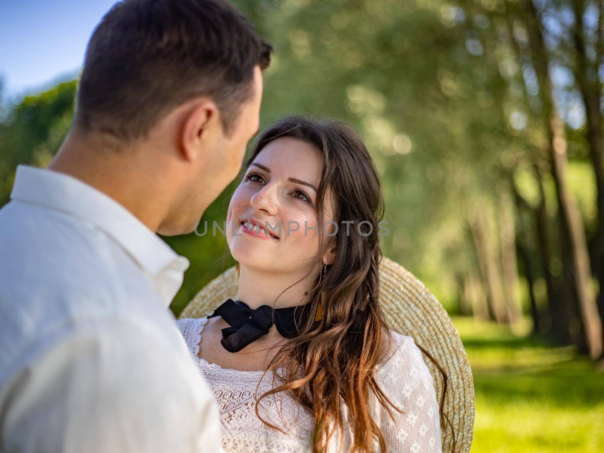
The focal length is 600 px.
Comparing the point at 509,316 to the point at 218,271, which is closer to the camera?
the point at 218,271

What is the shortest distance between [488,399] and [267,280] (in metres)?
5.89

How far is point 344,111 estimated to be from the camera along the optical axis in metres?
9.66

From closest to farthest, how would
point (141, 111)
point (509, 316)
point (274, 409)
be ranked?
1. point (141, 111)
2. point (274, 409)
3. point (509, 316)

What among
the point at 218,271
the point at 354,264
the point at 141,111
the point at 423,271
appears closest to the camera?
the point at 141,111

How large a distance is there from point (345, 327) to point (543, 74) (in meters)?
7.99

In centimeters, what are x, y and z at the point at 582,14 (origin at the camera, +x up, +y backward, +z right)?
(298, -850, 394)

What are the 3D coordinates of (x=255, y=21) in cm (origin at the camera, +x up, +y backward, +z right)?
(421, -1231, -95)

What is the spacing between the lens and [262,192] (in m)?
2.21

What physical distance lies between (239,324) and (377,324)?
1.73 ft

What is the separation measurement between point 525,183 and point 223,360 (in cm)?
2098

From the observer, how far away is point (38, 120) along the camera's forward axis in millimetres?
14231

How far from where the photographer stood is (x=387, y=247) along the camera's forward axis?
9771 millimetres

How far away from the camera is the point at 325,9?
9674 millimetres

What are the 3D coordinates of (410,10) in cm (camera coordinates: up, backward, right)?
(337, -937, 169)

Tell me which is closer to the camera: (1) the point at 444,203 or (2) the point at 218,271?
(2) the point at 218,271

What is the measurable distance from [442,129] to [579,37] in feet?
7.51

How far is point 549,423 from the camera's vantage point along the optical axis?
6.07m

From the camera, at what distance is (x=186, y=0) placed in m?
1.12

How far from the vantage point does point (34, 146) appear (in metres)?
12.3

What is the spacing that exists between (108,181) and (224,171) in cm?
24

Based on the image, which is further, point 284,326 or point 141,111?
point 284,326

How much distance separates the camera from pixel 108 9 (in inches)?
45.6
